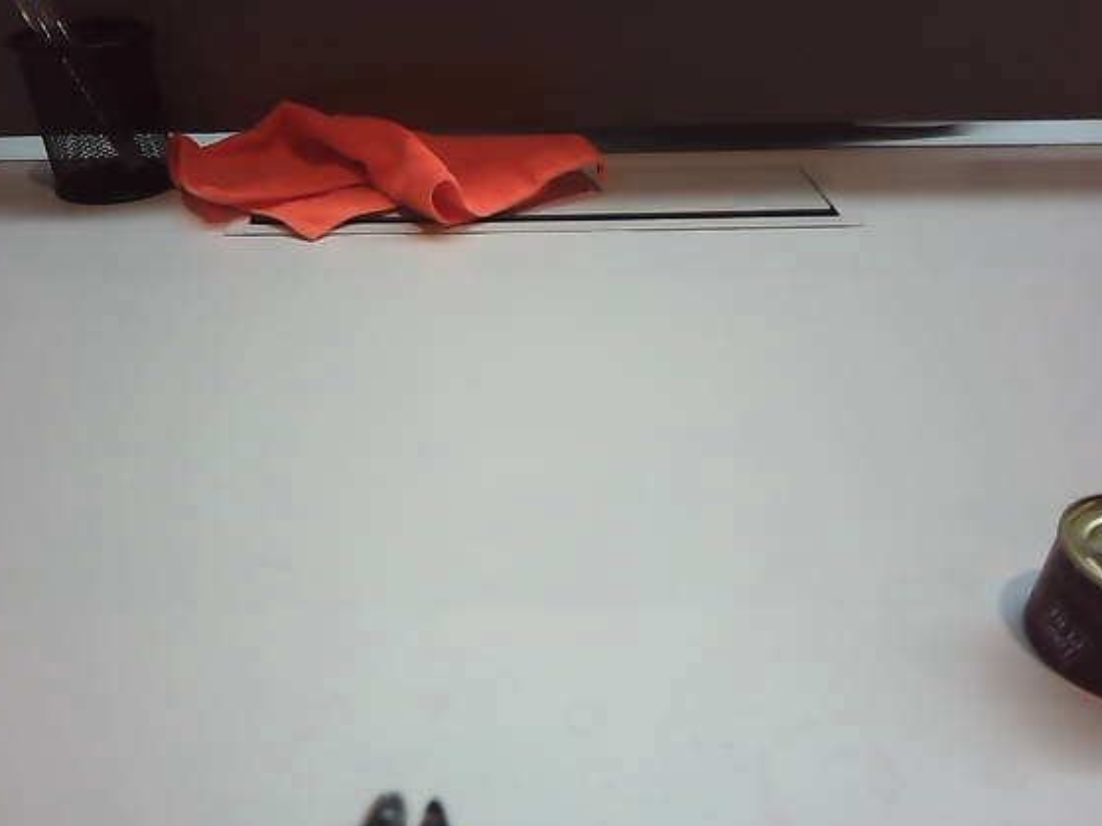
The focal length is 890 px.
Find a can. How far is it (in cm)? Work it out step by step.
Position in the image: (1069, 602)
Edge pixels: (1068, 507), (1068, 679)
Span in the image = 679 − 507 = 172 px
True span ≈ 5.0 cm
Depth = focal length × true span / span in the image = 890 × 5.0 / 172 = 25.9 cm
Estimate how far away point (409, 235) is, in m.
0.55
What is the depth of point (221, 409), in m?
0.39
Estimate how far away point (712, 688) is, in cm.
26.4
